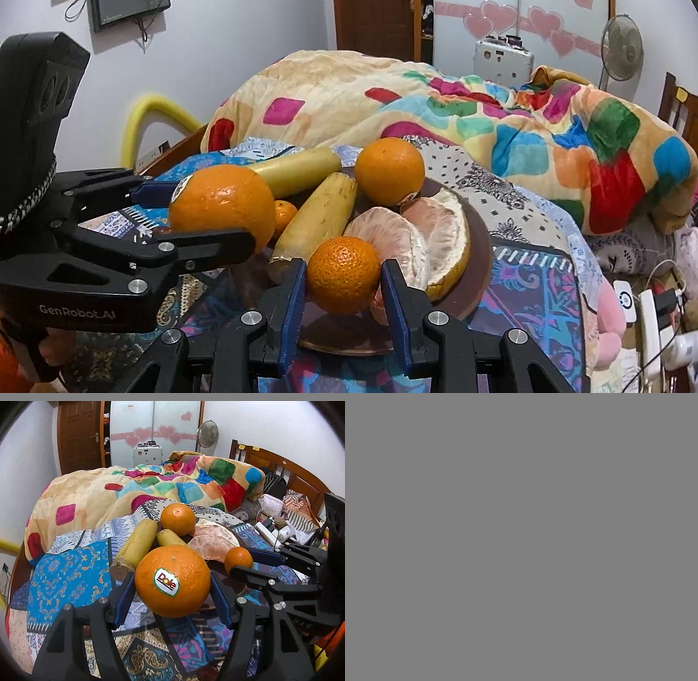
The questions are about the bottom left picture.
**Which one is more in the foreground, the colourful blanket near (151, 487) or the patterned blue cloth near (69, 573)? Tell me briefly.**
Should be the patterned blue cloth.

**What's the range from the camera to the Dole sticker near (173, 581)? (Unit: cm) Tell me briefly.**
Estimated at 8.6 cm.

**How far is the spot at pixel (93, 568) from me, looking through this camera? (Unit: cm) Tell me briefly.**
Around 19.1 cm.

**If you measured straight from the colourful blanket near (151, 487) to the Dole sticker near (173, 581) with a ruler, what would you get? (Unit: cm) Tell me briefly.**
Straight line: 52.1 cm.

